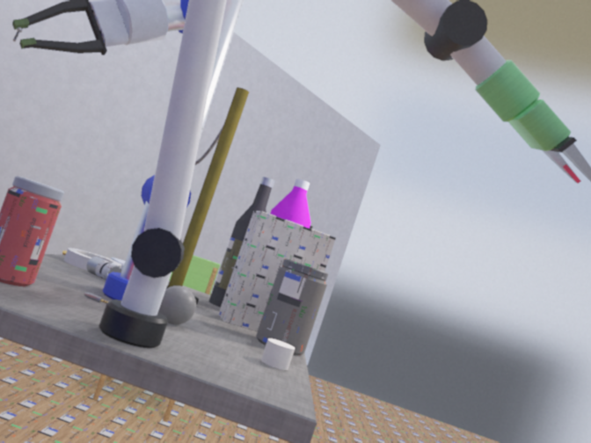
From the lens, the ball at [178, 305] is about 80.3 cm away.
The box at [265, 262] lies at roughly 104.6 cm from the camera.
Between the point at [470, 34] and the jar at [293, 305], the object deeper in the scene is the jar at [293, 305].
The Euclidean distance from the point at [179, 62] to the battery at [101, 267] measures 50.9 cm.
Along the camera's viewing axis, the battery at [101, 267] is 102.2 cm out.
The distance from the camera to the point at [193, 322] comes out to 90.9 cm.
